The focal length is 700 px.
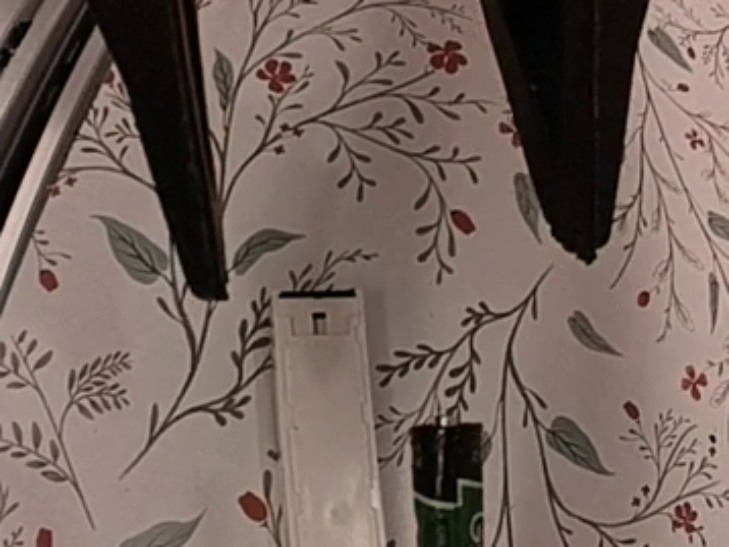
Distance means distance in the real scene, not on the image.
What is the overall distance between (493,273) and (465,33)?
0.390ft

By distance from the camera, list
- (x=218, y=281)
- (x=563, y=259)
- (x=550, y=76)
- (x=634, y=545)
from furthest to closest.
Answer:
(x=563, y=259), (x=634, y=545), (x=550, y=76), (x=218, y=281)

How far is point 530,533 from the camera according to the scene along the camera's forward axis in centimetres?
22.9

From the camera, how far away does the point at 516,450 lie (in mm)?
240

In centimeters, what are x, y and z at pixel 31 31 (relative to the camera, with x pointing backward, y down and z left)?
(-26.0, -10.1, 14.2)

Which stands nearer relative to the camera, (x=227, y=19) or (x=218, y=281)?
(x=218, y=281)

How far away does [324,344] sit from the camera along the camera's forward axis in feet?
0.705

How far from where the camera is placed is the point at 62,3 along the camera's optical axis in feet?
0.878

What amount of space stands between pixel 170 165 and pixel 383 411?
157 mm

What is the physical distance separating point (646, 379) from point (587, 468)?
0.047 metres

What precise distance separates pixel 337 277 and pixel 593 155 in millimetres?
151

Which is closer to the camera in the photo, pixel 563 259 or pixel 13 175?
pixel 13 175

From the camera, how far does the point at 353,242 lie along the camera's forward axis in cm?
25.6

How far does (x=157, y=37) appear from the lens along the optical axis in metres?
0.090

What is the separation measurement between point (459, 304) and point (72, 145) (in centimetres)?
15.8

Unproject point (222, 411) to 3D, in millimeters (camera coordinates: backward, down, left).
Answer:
(-224, 45, 47)

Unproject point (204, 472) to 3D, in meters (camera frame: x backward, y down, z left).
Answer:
(-0.215, 0.064, 0.053)

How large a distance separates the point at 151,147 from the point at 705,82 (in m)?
0.335

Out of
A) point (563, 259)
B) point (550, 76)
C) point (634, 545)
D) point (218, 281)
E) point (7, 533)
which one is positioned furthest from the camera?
point (563, 259)

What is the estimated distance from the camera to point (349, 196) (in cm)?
26.2

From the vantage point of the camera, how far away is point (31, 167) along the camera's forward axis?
23.9 cm

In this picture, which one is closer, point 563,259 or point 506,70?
point 506,70

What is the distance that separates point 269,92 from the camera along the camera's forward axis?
272 millimetres
